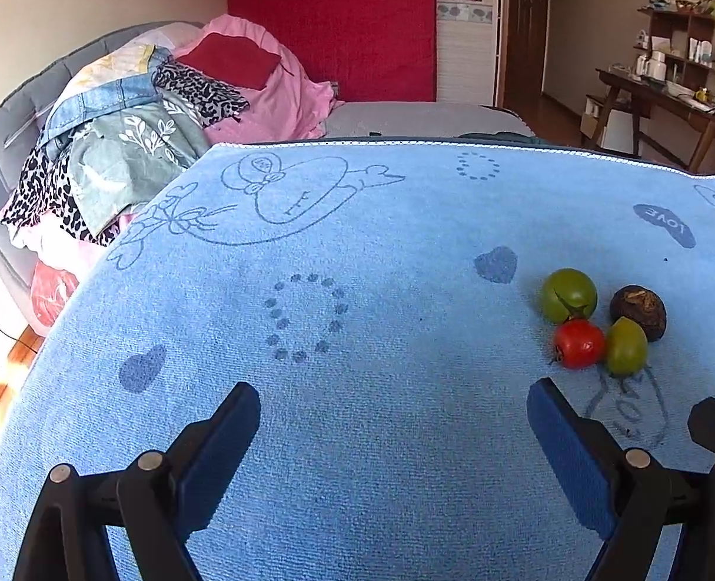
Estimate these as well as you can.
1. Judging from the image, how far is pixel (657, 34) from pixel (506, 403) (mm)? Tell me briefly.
As the crow flies, pixel (657, 34) to pixel (506, 403) is 2858 millimeters.
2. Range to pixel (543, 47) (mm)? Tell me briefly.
The camera depth at pixel (543, 47) is 3846 millimeters.
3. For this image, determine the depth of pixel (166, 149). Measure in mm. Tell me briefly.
Judging by eye, pixel (166, 149) is 738 millimeters from the camera.
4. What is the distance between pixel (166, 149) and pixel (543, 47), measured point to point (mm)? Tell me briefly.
As the crow flies, pixel (166, 149) to pixel (543, 47) is 5401 millimeters.
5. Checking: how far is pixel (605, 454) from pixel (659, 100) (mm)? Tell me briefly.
The estimated distance from pixel (659, 100) to pixel (605, 454) is 2123 millimeters.
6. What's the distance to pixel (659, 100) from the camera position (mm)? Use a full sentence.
The distance between the camera and pixel (659, 100) comes out to 1184 millimeters.
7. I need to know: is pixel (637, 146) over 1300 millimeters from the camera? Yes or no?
Yes
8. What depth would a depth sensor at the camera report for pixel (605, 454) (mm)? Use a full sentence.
The distance between the camera and pixel (605, 454) comes out to 64 millimeters.
